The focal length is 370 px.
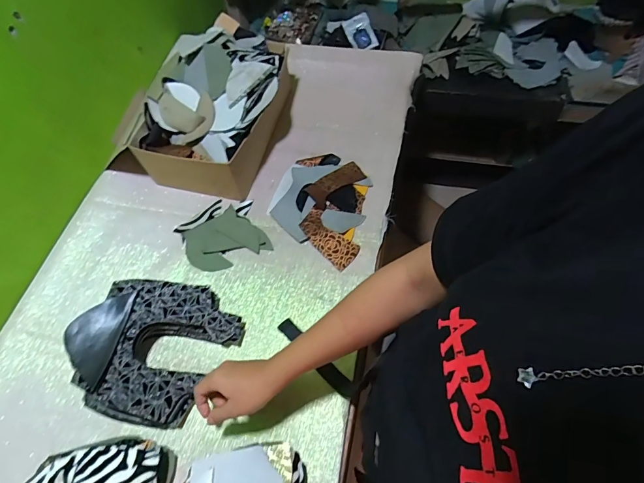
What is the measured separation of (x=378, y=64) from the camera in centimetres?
82.0

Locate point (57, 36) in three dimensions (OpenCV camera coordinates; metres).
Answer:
(-0.458, -0.354, 0.644)

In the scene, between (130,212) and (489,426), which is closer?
(489,426)

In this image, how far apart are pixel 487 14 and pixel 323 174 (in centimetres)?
74.9

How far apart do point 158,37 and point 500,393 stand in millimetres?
942

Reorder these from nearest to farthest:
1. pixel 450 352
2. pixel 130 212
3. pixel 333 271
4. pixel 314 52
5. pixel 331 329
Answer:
pixel 450 352 → pixel 331 329 → pixel 333 271 → pixel 130 212 → pixel 314 52

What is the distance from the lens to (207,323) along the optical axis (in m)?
0.56

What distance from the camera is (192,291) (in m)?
0.58

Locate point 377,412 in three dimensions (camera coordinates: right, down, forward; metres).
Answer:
(0.056, 0.174, 0.377)

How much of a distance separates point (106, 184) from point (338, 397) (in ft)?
1.97

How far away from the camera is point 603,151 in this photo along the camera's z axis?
0.20 m

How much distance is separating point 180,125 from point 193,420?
49.7 cm

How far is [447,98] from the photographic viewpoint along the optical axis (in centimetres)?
98.9

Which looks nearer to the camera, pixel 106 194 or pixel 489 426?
pixel 489 426

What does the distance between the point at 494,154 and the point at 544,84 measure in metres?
0.37

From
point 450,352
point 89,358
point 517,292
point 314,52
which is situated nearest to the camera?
point 517,292

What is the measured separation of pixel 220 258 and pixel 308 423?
31.0 centimetres

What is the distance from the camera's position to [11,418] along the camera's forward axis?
0.57m

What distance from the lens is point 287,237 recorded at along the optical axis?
0.67 m

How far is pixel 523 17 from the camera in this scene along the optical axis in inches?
38.51

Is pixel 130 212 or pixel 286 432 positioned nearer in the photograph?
pixel 286 432

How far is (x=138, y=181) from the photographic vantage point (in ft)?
2.45

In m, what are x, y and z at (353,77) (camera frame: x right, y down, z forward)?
(0.069, -0.363, 0.821)
